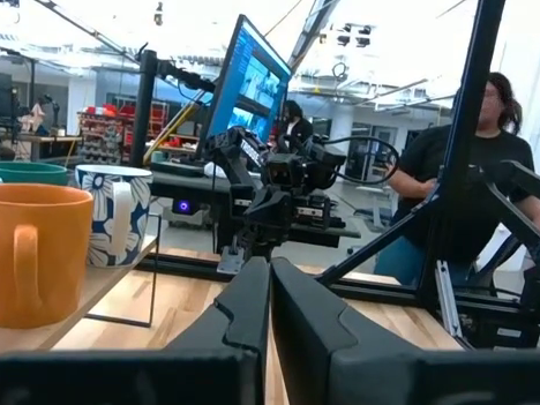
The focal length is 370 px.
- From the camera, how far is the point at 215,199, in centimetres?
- Roughly 75.3 centimetres.
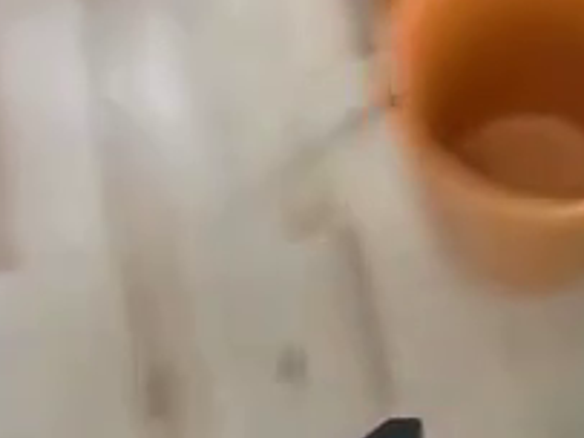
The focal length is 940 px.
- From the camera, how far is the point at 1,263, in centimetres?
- Roughly 52.6 centimetres.
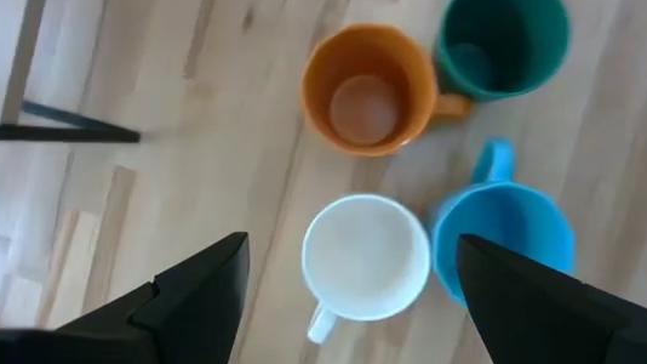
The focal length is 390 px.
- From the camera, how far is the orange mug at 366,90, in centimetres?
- Roughly 34.3 centimetres.
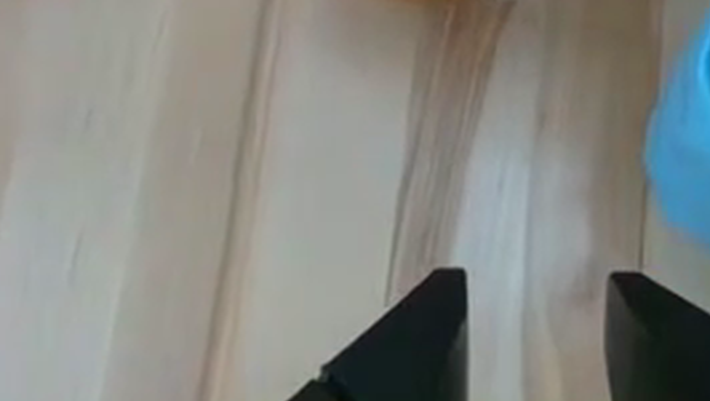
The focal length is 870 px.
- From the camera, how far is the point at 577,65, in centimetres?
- Roughly 29.8 centimetres.
